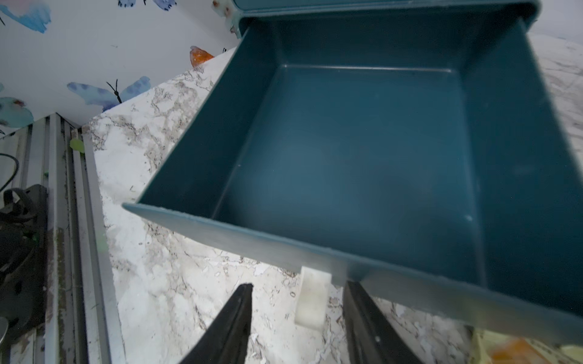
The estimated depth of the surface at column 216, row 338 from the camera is 6.6 cm.
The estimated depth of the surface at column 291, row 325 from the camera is 17.4 cm.
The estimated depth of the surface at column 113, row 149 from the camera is 33.5 cm.
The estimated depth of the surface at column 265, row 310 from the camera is 18.2 cm.
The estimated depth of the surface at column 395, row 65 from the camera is 18.5 cm.
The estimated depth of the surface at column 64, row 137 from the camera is 38.3 cm.
